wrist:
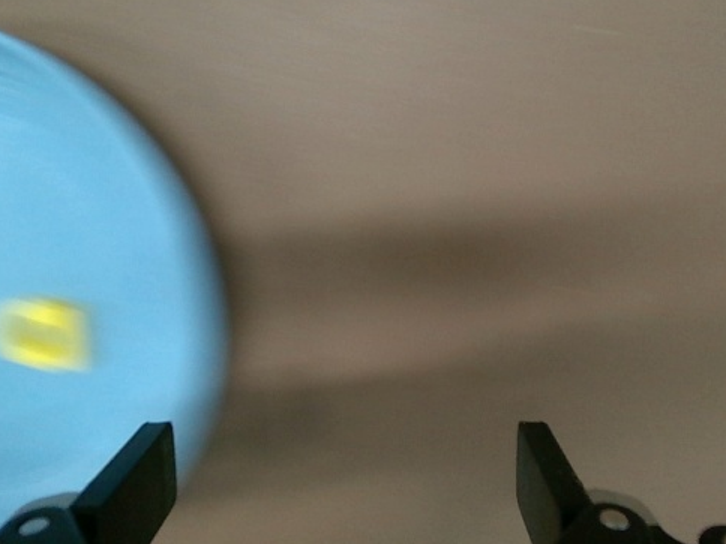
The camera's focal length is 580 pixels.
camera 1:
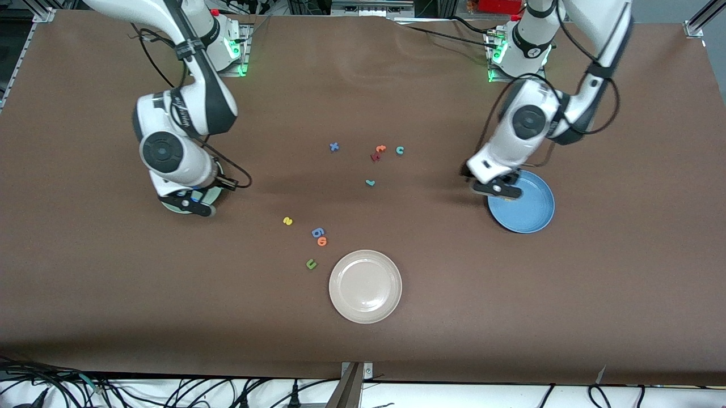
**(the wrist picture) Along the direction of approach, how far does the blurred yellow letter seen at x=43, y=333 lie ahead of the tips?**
4.6 cm.

